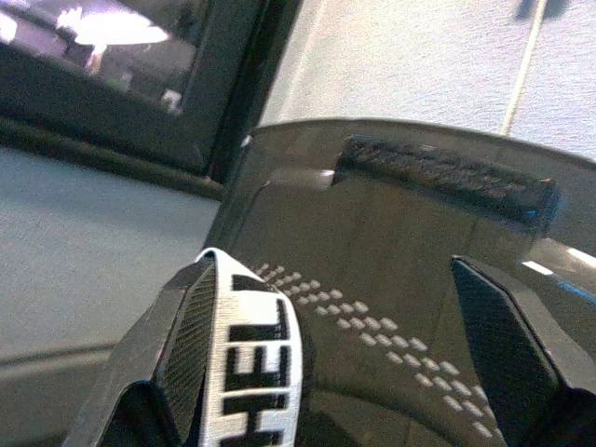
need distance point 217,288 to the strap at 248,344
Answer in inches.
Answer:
Around 0.7 inches, point to point.
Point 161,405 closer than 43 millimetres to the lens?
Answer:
nope
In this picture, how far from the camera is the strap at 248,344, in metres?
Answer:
Looks like 0.102 metres.
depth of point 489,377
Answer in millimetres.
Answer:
The camera is 89 millimetres from point 489,377.
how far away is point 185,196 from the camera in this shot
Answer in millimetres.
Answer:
Roughly 557 millimetres.
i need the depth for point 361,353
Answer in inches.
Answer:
It's 11.2 inches away.
